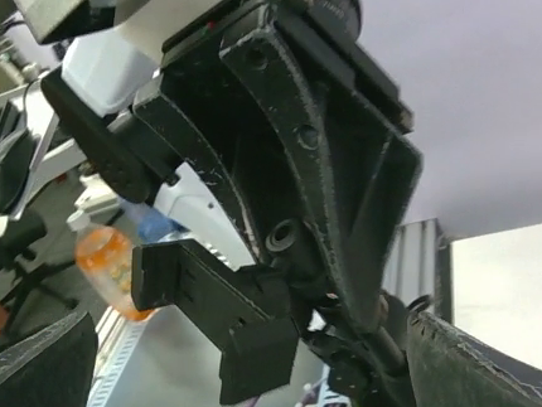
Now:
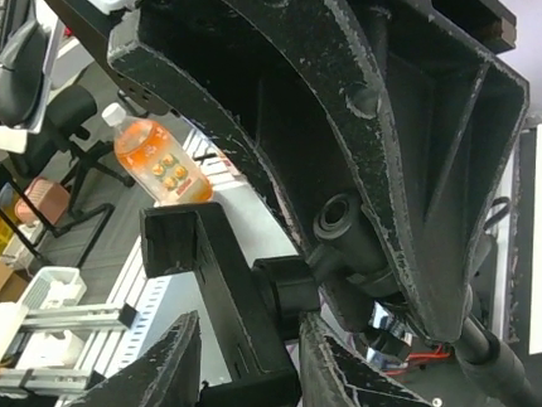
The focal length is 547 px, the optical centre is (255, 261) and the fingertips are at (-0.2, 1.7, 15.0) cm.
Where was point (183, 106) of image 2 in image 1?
[182, 145]
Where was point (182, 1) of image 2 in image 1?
[191, 71]
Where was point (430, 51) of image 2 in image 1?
[354, 119]
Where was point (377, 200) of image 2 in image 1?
[316, 211]
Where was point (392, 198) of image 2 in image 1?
[326, 208]
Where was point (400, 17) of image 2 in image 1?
[334, 90]
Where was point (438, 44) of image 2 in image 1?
[358, 114]
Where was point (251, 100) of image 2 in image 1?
[231, 147]
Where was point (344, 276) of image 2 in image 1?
[291, 282]
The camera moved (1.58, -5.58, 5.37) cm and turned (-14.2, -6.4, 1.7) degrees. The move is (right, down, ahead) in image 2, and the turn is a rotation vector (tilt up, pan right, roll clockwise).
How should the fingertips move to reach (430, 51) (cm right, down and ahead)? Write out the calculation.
Same point in image 1: (354, 119)
Lens distortion: small
Corrected for the turn = (354, 119) rotated by (14.2, 6.4, -1.7) degrees = (426, -50)
Disparity in y = -50 - 51 = -101 px
Pixels from centre = -50 - 261 = -311 px
Depth = (focal length * move down - pixels from centre * move ahead) / disparity = (547 * (-5.58) - (-311) * 5.37) / (-101) = (-3052.26 - (-1670.07)) / (-101) = -1382.19 / (-101) = 13.7 cm
Right of the camera = (x - centre x) * depth / focal length = (430 - 255) * 13.7 / 547 = 4.4 cm
Down from the camera = (y - centre y) * depth / focal length = (51 - 261) * 13.7 / 547 = -5.3 cm
Offset = (right, down, depth) - fingertips = (4.4, -5.3, 13.7) - (-0.2, 1.7, 15.0) = (4.6, -7.0, -1.3) cm
Between the fingers? no
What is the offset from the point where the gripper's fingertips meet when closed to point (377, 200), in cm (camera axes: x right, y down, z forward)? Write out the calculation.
Same point in image 1: (316, 211)
Lens distortion: small
Corrected for the turn = (316, 211) rotated by (14.2, 6.4, -1.7) degrees = (381, 63)
Disparity in y = 63 - 200 = -137 px
Pixels from centre = 63 - 261 = -198 px
Depth = (focal length * move down - pixels from centre * move ahead) / disparity = (547 * (-5.58) - (-198) * 5.37) / (-137) = (-3052.26 - (-1063.26)) / (-137) = -1989 / (-137) = 14.5 cm
Right of the camera = (x - centre x) * depth / focal length = (377 - 255) * 14.5 / 547 = 3.2 cm
Down from the camera = (y - centre y) * depth / focal length = (200 - 261) * 14.5 / 547 = -1.6 cm
Offset = (right, down, depth) - fingertips = (3.2, -1.6, 14.5) - (-0.2, 1.7, 15.0) = (3.4, -3.3, -0.5) cm
Between the fingers? no
